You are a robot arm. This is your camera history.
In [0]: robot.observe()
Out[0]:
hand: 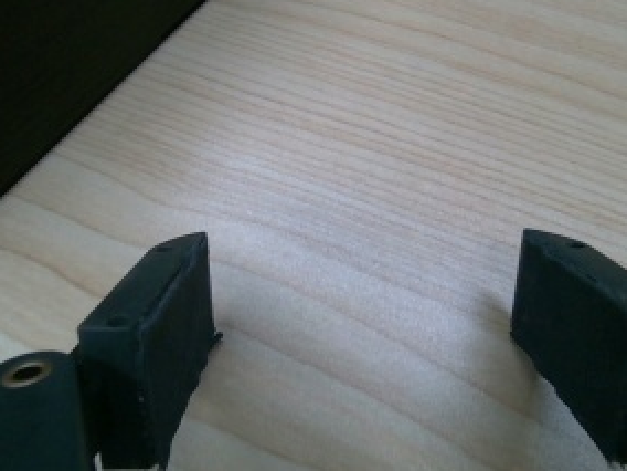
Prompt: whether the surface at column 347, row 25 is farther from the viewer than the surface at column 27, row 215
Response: yep

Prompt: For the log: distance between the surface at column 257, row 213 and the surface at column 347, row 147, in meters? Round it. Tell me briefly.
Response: About 0.03m.

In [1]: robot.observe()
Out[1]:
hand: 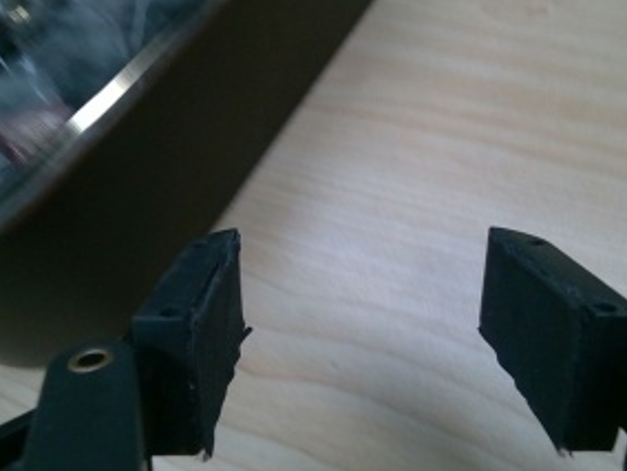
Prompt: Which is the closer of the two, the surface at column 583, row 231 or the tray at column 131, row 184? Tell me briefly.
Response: Looks like the tray at column 131, row 184.

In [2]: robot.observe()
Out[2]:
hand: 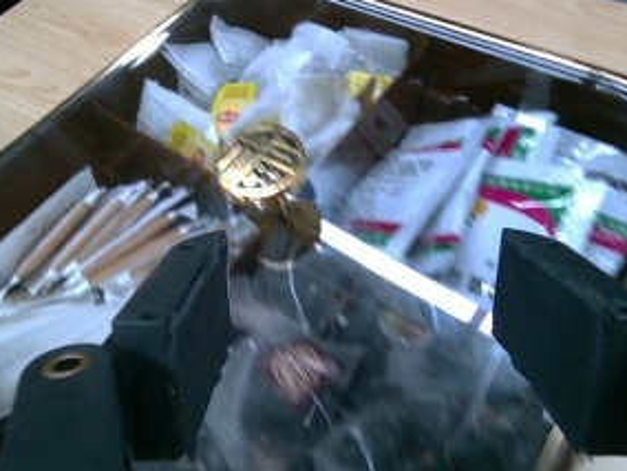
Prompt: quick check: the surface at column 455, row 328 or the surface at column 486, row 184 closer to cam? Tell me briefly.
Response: That's the surface at column 455, row 328.

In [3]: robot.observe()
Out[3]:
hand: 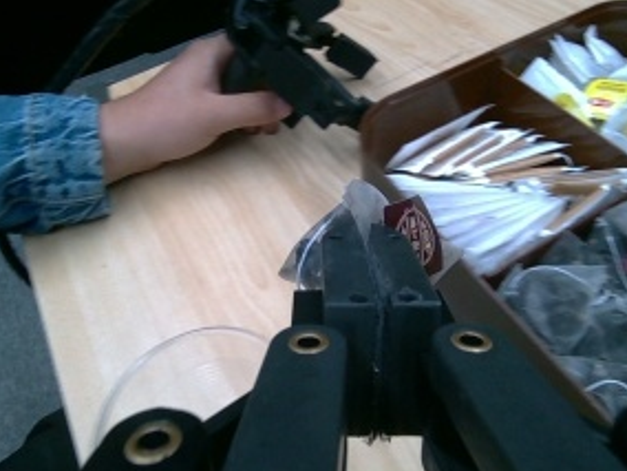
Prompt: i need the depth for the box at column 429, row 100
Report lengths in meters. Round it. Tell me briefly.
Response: Looks like 0.31m.

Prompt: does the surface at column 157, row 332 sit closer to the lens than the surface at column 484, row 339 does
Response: nope

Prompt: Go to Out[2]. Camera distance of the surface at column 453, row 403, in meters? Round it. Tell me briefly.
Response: Its depth is about 0.15m.

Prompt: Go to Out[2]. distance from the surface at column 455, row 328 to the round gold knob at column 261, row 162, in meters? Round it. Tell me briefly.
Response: Approximately 0.09m.

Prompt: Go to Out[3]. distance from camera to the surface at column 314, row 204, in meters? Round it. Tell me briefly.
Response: I'd estimate 0.33m.

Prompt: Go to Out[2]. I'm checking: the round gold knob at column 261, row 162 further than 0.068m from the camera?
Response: yep

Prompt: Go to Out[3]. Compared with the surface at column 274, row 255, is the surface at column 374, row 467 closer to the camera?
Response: yep

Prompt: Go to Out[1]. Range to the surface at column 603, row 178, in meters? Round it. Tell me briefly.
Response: About 0.16m.

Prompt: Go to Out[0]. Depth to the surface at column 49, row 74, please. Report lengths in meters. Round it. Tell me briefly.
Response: Estimated at 0.12m.

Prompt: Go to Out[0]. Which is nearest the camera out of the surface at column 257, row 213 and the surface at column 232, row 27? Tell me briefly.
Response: Pretty sure it's the surface at column 257, row 213.

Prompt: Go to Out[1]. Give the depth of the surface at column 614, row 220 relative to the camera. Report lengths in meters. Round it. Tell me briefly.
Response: 0.15m from the camera.

